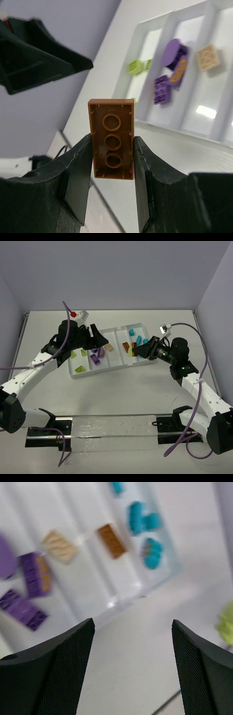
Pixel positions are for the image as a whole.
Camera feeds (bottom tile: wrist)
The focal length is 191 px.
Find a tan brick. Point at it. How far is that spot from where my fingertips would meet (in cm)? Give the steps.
Where the fingertips would meet: at (131, 622), depth ≈ 14.9 cm
Tan brick: at (59, 545), depth ≈ 32.7 cm
Ahead = object depth - fingertip depth = 32.7 - 14.9 = 17.8 cm
Right of the fingertips ≈ -13.4 cm
Down from the fingertips ≈ -11.1 cm
Total distance = √(ahead² + right² + down²) = √(17.8² + (-13.4)² + (-11.1)²) = 24.9 cm
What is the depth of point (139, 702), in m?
0.418
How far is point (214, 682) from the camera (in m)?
0.068
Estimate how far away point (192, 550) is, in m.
0.594
